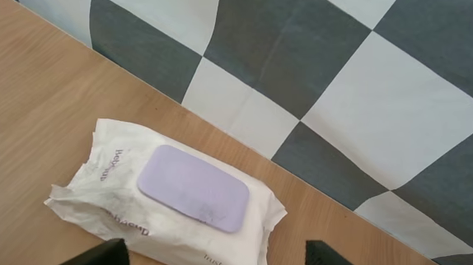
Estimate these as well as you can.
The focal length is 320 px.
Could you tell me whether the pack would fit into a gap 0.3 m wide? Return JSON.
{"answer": true}

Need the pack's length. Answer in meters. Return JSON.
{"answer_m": 0.217}

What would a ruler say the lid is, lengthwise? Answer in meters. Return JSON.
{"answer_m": 0.110}

